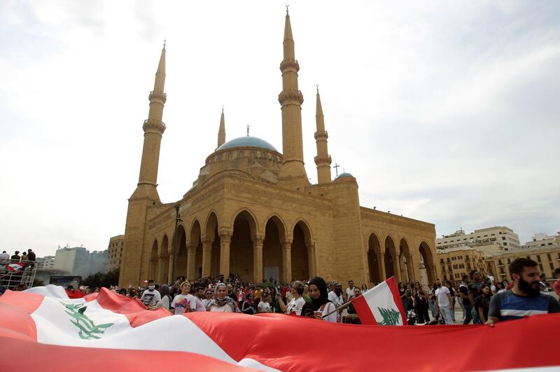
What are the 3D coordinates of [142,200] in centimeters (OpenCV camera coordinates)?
(-992, 106, 2467)

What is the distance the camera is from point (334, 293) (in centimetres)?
714

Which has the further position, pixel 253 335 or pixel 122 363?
pixel 253 335

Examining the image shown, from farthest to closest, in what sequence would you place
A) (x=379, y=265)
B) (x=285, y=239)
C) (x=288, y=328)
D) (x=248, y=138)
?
(x=248, y=138) → (x=379, y=265) → (x=285, y=239) → (x=288, y=328)

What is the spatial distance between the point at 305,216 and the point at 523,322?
17.4 meters

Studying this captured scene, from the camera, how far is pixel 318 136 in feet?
104

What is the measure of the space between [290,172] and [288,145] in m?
1.91

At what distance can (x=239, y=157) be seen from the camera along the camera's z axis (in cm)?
2902

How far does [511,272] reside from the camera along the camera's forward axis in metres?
2.59

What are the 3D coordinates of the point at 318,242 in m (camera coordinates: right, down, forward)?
(2.18, 3.19, 19.50)

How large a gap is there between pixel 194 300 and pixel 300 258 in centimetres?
1684

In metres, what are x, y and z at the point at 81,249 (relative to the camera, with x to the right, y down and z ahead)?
(-32.57, 10.45, 56.12)

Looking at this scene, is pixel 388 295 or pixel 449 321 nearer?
pixel 388 295

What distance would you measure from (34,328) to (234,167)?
25.1 metres

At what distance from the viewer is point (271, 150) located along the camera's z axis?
3059 centimetres

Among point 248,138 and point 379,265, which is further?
point 248,138

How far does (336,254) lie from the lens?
2006 cm

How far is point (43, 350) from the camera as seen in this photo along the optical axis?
5.79 ft

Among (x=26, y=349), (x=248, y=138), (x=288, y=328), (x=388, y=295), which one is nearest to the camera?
(x=26, y=349)

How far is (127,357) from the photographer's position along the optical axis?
194 cm

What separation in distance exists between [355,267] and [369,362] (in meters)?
17.9

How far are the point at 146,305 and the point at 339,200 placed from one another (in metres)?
15.6

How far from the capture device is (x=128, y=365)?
1.76 metres
